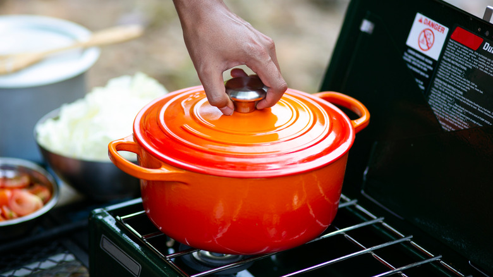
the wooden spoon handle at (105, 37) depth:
130.4cm
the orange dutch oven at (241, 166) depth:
77.3cm
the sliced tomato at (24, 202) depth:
108.8cm
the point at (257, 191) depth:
77.8cm
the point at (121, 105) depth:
121.1cm
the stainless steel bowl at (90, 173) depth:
110.8cm
